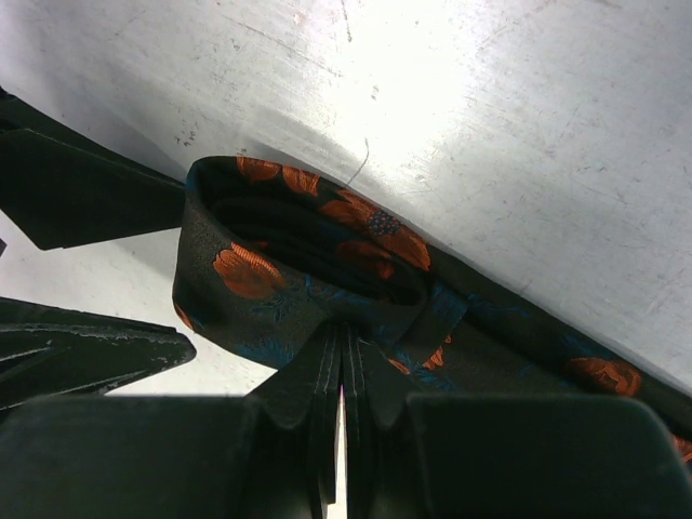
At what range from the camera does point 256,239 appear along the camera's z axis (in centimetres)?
14.6

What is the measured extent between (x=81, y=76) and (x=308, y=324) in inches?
5.50

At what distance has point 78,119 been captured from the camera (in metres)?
0.186

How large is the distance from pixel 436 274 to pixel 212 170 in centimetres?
8.2

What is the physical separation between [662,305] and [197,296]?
0.145 meters

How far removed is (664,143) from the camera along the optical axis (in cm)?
10.4

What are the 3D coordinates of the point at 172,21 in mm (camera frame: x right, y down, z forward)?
(-58, -80, 142)

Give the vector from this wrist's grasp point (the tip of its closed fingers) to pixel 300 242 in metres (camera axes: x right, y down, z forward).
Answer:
(-0.012, -0.024, 0.001)

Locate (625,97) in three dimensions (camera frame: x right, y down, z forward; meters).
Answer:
(0.069, -0.039, 0.103)

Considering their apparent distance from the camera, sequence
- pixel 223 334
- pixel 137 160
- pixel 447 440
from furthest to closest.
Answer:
pixel 137 160
pixel 223 334
pixel 447 440

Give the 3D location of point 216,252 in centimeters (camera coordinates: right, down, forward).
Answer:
(-3.9, -0.2, 13.0)

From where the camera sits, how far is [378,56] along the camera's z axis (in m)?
0.122

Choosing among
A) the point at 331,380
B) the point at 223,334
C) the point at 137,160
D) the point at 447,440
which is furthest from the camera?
the point at 137,160

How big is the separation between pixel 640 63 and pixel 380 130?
0.068 meters

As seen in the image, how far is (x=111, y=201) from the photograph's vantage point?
16.7 cm

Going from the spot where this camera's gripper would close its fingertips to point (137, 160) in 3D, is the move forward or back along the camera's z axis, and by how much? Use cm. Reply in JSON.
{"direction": "forward", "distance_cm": 3.5}

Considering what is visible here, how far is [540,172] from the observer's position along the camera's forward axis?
120 mm

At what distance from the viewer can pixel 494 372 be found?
0.476ft

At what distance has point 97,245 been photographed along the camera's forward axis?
0.232m

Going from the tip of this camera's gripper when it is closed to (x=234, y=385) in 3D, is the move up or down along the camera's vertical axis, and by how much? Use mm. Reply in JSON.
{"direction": "down", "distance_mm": 56}

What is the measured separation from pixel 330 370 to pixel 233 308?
56 mm

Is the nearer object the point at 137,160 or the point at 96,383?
the point at 96,383

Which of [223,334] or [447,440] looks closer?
[447,440]

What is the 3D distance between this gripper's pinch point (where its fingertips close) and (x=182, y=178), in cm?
8.9

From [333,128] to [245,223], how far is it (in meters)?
0.044

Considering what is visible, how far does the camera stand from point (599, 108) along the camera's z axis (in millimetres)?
106

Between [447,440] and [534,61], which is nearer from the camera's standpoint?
[447,440]
